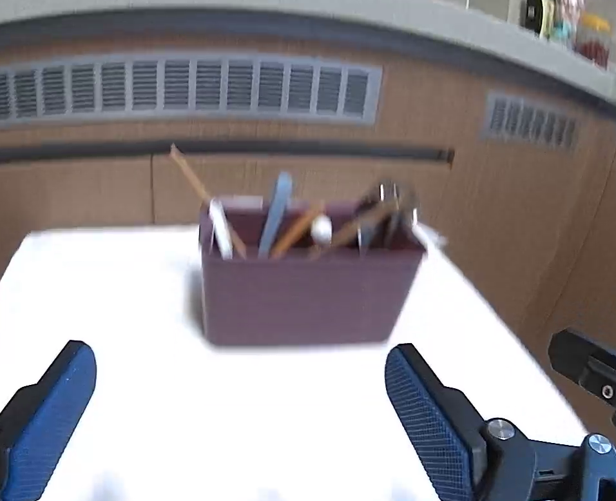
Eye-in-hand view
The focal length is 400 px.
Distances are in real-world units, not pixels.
Input: need distance the point at (506,356) to the point at (410,366)
Output: 338 millimeters
Input: From this vantage point, how far off is the point at (522,215)?
Output: 688 millimeters
Input: If you stretched a string from the point at (278,31) straight to the point at (317,13), how long would it be?
Output: 52 millimeters
Input: Roughly how much farther back than the point at (410,366) is the point at (317,13)?
Output: 290 millimeters
